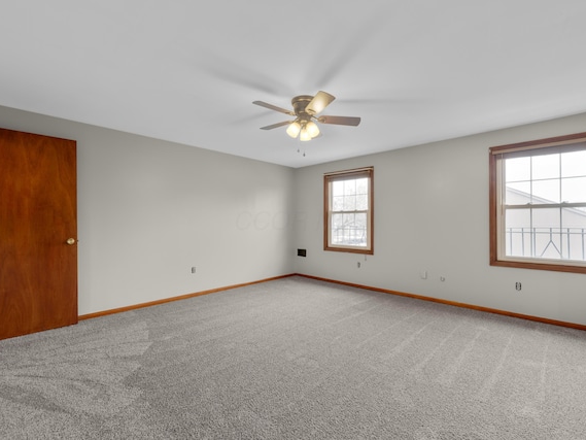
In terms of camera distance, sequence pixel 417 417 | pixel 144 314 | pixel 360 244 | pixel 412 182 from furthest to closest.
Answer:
pixel 360 244 > pixel 412 182 > pixel 144 314 > pixel 417 417

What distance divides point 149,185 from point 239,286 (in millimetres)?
2256

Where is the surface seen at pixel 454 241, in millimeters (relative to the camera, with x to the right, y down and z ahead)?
(2311, 308, 4027)

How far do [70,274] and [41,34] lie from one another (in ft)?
8.18

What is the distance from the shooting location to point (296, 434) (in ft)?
5.33

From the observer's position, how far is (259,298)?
4450 mm

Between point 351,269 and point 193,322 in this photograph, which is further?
point 351,269

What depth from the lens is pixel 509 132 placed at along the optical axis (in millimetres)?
3574

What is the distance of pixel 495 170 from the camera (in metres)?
3.68

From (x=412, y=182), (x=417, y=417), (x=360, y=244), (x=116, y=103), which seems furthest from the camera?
(x=360, y=244)

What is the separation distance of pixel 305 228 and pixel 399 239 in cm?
205

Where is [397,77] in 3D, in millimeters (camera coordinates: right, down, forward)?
(871, -1187, 2371)

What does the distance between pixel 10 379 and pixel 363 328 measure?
3071 mm

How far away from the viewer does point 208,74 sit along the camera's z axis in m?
2.38

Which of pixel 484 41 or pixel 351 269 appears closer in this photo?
pixel 484 41

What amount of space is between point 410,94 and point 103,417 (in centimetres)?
341

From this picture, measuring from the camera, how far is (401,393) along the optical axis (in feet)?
6.51

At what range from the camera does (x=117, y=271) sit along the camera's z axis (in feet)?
12.6

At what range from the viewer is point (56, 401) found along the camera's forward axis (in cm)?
194

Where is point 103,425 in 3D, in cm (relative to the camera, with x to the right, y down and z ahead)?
(-111, 120, 171)

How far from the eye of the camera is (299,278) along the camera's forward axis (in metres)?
5.91

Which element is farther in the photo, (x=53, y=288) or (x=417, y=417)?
(x=53, y=288)

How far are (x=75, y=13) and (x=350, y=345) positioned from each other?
3218 mm
